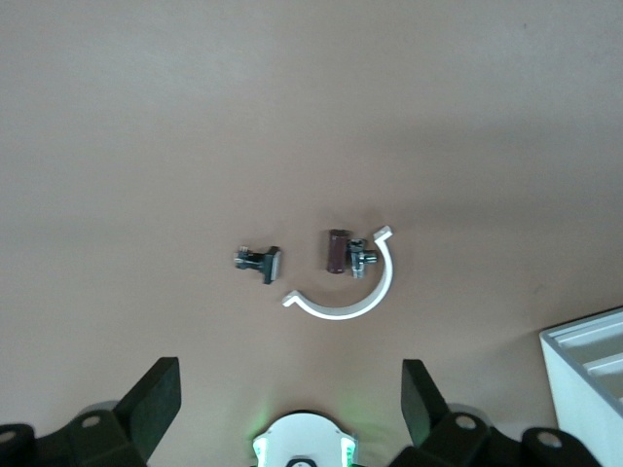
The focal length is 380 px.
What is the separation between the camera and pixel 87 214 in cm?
55.4

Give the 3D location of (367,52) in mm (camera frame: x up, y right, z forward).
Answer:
(236, 67, 477)

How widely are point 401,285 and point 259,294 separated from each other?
0.740 feet

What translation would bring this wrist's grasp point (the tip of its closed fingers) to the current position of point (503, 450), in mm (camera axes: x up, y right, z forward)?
(5, 61, -64)

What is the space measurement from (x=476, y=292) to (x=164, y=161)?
0.51 meters

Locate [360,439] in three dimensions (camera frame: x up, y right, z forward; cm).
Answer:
(-38.4, 8.8, 71.4)

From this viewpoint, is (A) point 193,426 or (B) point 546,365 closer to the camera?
(B) point 546,365

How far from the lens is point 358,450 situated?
72.5 centimetres

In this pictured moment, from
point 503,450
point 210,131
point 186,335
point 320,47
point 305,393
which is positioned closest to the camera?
point 503,450

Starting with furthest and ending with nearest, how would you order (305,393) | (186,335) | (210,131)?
(305,393), (186,335), (210,131)

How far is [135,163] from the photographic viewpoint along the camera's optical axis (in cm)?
52.8

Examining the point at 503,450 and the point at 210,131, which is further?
the point at 210,131

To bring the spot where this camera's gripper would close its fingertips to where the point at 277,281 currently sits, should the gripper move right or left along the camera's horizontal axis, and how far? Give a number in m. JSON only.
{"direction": "left", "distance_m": 0.047}

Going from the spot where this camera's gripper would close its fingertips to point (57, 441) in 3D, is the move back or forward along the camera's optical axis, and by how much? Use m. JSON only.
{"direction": "back", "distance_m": 0.061}

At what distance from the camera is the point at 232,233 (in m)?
0.56

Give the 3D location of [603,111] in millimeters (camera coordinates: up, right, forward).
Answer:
(170, 387, 502)

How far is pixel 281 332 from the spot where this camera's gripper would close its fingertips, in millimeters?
474

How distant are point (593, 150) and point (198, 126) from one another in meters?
0.55

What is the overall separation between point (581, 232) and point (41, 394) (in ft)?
3.11

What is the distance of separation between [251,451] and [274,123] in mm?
613

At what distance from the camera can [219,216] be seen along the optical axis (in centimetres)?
55.6

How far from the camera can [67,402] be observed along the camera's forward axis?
0.68 m

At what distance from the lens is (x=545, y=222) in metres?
0.56

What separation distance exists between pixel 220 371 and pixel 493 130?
575mm

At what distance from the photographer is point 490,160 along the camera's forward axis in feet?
1.72

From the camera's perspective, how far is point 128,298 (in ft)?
1.98

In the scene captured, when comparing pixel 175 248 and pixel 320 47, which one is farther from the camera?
pixel 175 248
